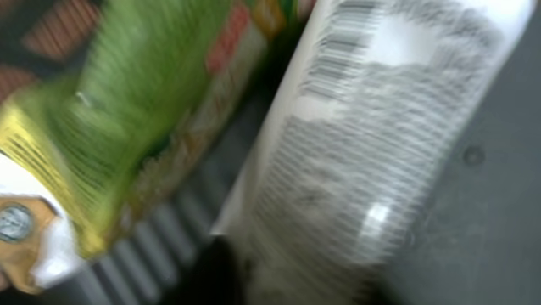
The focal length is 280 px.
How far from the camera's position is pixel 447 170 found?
97mm

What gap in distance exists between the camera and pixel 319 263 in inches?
2.59

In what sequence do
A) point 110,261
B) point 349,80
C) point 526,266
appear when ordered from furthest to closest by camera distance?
point 110,261 > point 526,266 > point 349,80

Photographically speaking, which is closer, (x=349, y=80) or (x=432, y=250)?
(x=349, y=80)

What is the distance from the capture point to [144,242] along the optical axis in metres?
0.125

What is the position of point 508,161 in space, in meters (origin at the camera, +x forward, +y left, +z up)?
(0.093, -0.081, -0.003)

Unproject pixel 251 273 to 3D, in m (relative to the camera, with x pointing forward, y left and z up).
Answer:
(0.071, 0.005, -0.032)

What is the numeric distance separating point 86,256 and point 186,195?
0.051 meters

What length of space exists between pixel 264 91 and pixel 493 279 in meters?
0.107

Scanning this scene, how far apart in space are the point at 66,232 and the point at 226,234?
4.2 centimetres

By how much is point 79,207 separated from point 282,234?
5.1 centimetres

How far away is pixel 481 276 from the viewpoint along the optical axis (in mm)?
97

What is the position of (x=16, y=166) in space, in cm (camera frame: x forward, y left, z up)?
(7.3, 6.8, -0.4)

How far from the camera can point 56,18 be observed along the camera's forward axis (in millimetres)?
92

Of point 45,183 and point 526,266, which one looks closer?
point 45,183

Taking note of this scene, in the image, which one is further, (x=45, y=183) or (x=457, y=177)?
(x=457, y=177)

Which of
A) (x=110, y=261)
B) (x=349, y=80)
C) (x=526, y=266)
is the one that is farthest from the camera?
(x=110, y=261)

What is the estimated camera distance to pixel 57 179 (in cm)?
6.9

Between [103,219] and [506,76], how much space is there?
129 mm

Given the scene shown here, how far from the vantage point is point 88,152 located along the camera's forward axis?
0.198ft

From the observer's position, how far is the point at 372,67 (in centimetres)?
6.0

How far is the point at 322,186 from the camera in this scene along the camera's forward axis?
6.4 cm
